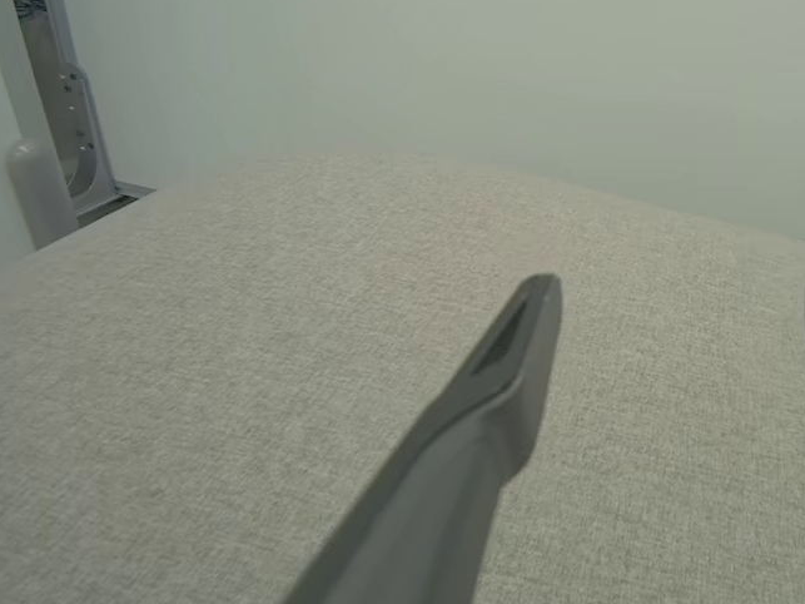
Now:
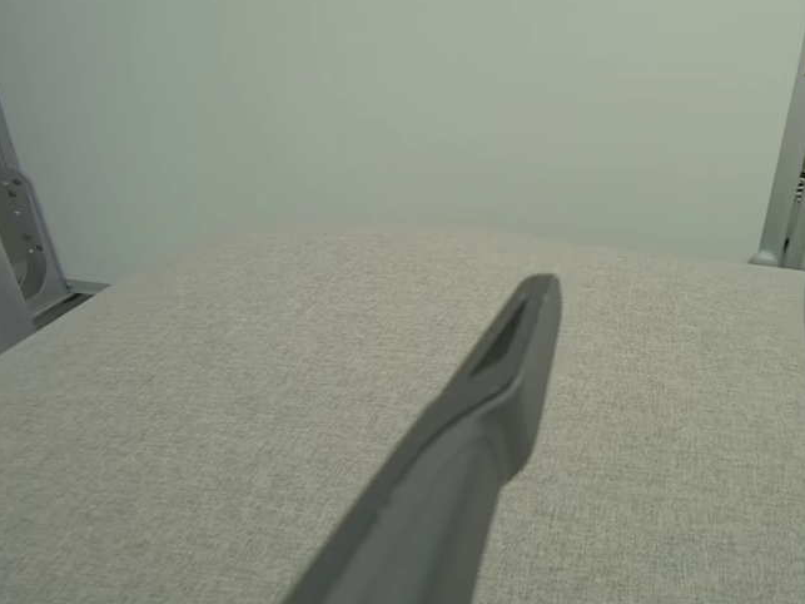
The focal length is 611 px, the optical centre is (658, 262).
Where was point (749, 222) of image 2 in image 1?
out of view
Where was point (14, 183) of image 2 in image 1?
[69, 77]
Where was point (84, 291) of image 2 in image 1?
[132, 194]
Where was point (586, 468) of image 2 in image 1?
[655, 462]
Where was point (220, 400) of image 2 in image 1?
[256, 334]
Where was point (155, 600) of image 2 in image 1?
[165, 562]
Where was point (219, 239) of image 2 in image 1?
[268, 156]
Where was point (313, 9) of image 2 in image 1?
out of view
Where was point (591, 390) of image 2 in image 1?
[661, 370]
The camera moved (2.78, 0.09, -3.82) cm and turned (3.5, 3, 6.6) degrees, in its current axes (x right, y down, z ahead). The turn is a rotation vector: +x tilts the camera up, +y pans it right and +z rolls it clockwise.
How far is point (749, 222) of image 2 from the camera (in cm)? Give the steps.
In image 1: out of view, so can't triangulate
Depth ≈ 78.8 cm
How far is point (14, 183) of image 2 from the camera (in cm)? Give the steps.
In image 1: (69, 77)
Lens distortion: too large to triangulate
Depth ≈ 75.9 cm
